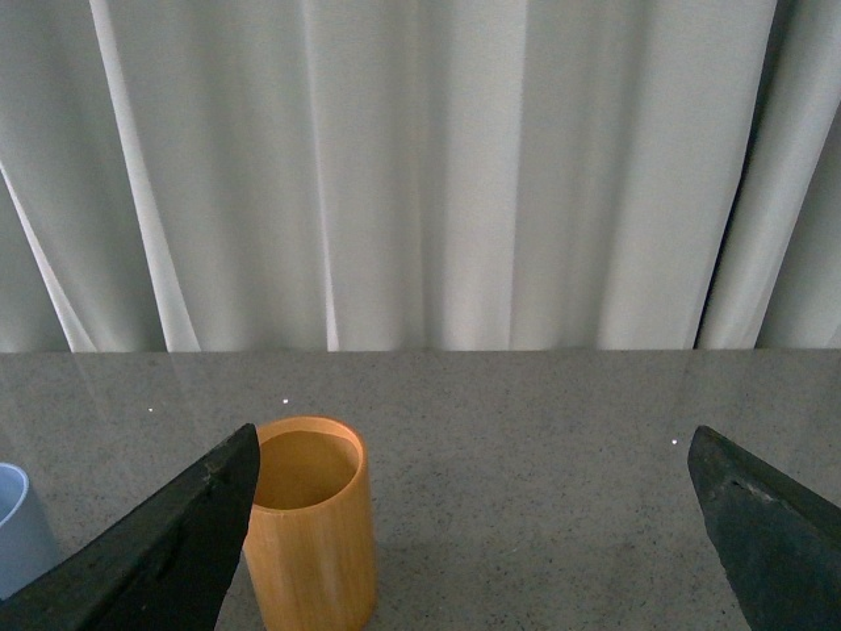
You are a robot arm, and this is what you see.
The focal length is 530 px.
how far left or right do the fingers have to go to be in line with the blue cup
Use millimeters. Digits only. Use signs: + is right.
-248

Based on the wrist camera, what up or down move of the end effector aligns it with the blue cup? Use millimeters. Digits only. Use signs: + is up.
-204

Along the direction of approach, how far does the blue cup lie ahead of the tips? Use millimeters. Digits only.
130

